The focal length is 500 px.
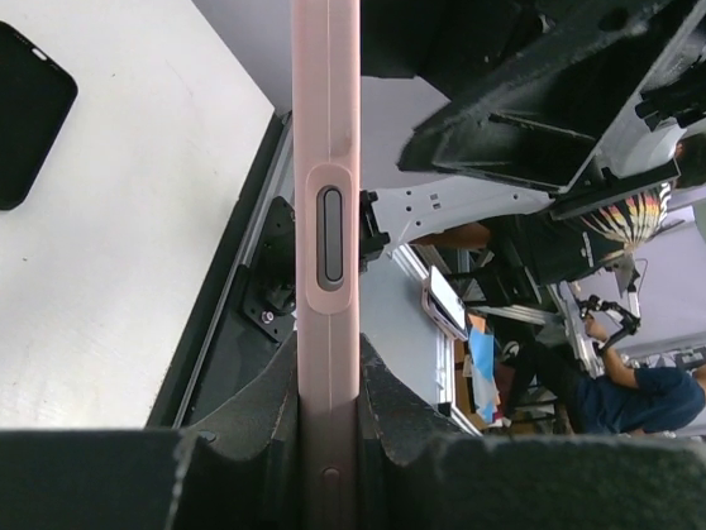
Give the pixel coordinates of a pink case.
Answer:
[329,125]

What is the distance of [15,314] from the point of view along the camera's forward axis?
0.331 meters

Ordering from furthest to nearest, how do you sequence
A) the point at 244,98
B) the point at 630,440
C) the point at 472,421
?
the point at 472,421 > the point at 244,98 > the point at 630,440

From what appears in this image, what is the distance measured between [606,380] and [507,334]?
854 millimetres

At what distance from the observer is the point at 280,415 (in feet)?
0.274

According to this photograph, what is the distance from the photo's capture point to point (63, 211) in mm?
389

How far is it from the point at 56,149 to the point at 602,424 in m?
3.189

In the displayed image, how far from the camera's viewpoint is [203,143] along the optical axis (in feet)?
1.869

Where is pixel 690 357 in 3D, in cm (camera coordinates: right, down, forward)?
(253.5, 69.5, 376.0)

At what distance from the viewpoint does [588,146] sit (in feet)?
0.654

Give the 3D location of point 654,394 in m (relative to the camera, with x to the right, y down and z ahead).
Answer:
(1.653, 0.708, 2.727)

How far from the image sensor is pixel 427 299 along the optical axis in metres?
0.993

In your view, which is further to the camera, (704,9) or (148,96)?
(148,96)

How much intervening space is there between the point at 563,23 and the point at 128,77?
454mm

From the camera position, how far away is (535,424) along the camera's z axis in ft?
11.220

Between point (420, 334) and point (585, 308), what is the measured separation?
2949mm

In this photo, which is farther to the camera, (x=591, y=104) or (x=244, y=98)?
(x=244, y=98)

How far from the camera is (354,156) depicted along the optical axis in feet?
0.297
